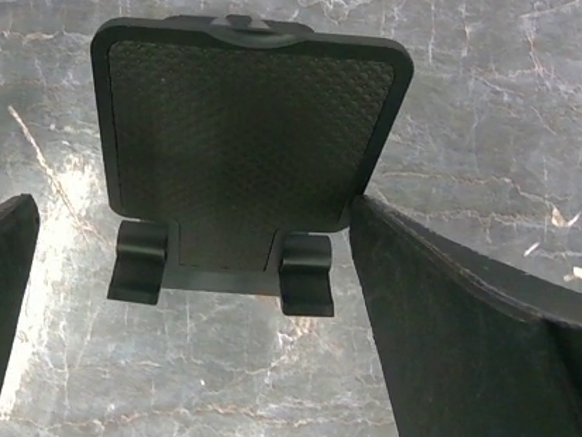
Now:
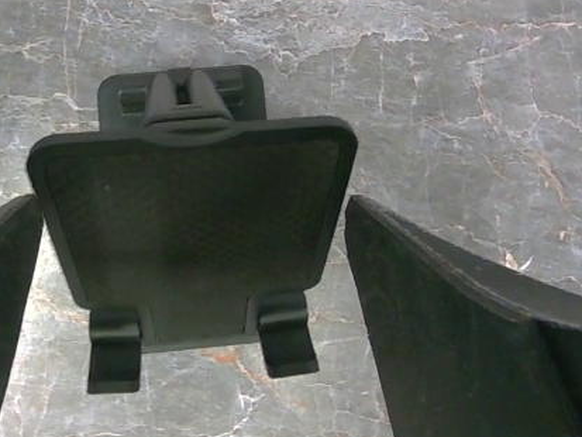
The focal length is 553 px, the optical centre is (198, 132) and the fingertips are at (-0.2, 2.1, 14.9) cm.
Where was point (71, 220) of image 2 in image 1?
[122, 111]
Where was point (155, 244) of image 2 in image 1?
[197, 151]
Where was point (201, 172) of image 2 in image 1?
[255, 77]
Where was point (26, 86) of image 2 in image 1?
[81, 24]
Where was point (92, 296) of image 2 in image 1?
[126, 202]
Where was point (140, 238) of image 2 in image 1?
[184, 142]
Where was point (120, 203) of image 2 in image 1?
[172, 99]
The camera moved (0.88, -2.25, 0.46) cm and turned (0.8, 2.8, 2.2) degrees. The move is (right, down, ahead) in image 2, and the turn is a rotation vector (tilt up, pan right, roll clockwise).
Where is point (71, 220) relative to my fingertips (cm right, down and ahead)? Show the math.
Same point in image 1: (122, 111)
Lens distortion: small
Corrected for the turn = (122, 111) rotated by (-0.8, -2.8, -2.2) degrees = (94, 122)
Parallax in y = 122 − 220 = -98 px
Pixels from centre = 122 − 132 = -10 px
Depth = (focal length × move down − pixels from centre × move ahead) / parallax = (553 × (-2.25) − (-10) × 0.46) / (-98) = (-1244.25 − (-4.6)) / (-98) = -1239.65 / (-98) = 12.6 cm
Right of the camera = (x − centre x) × depth / focal length = (71 − 198) × 12.6 / 553 = -2.9 cm
Down from the camera = (y − centre y) × depth / focal length = (220 − 132) × 12.6 / 553 = 2.0 cm
Offset = (right, down, depth) − fingertips = (-2.9, 2.0, 12.6) − (-0.2, 2.1, 14.9) = (-2.7, -0.1, -2.3) cm
Between the fingers? maybe
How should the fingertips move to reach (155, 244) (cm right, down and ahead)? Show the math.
Same point in image 1: (197, 151)
Lens distortion: small
Corrected for the turn = (197, 151) rotated by (-0.8, -2.8, -2.2) degrees = (171, 159)
Parallax in y = 159 − 244 = -85 px
Pixels from centre = 159 − 132 = 27 px
Depth = (focal length × move down − pixels from centre × move ahead) / parallax = (553 × (-2.25) − 27 × 0.46) / (-85) = (-1244.25 − 12.42) / (-85) = -1256.67 / (-85) = 14.8 cm
Right of the camera = (x − centre x) × depth / focal length = (155 − 198) × 14.8 / 553 = -1.2 cm
Down from the camera = (y − centre y) × depth / focal length = (244 − 132) × 14.8 / 553 = 3.0 cm
Offset = (right, down, depth) − fingertips = (-1.2, 3.0, 14.8) − (-0.2, 2.1, 14.9) = (-1.0, 0.9, -0.1) cm
Between the fingers? yes
